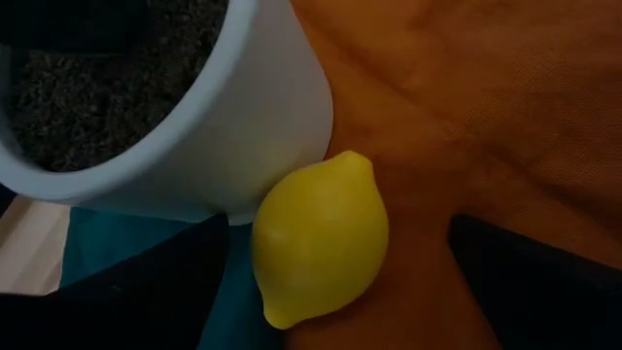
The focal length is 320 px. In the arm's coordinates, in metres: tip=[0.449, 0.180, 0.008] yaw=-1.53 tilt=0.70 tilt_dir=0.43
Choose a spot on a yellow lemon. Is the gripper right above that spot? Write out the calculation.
Yellow lemon: pixel (321, 238)
Spot straight below the gripper: (342, 233)
Offset right in the image ≈ -0.002 m
Offset up in the image ≈ -0.004 m
Image right, in the arm's axes = (cos(yaw), sin(yaw)) = (cos(-1.53), sin(-1.53)) = (0.041, -0.999)
Image up, in the arm's axes = (-sin(yaw), cos(yaw)) = (0.999, 0.041)
Move = offset right * image right + offset up * image up = -0.002 * (0.041, -0.999) + (-0.004) * (0.999, 0.041) = (-0.004, 0.002) m
Goal = tip + move = (0.449, 0.180) + (-0.004, 0.002) = (0.445, 0.182) m
Length of the move = sqrt((-0.004)^2 + 0.002^2) = 0.004 m
Lined up (within 0.02 m)? 0.004 < 0.02, so yes
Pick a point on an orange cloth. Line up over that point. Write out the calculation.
Orange cloth: pixel (466, 97)
Spot straight below the gripper: (342, 233)
Offset right in the image ≈ 0.045 m
Offset up in the image ≈ 0.044 m
Image right, in the arm's axes = (cos(yaw), sin(yaw)) = (cos(-1.53), sin(-1.53)) = (0.041, -0.999)
Image up, in the arm's axes = (-sin(yaw), cos(yaw)) = (0.999, 0.041)
Move = offset right * image right + offset up * image up = 0.045 * (0.041, -0.999) + 0.044 * (0.999, 0.041) = (0.046, -0.043) m
Goal = tip + move = (0.449, 0.180) + (0.046, -0.043) = (0.495, 0.137) m
Length of the move = sqrt(0.046^2 + (-0.043)^2) = 0.063 m
Lined up to begin with (within 0.02 m)? 0.063 >= 0.02, so no
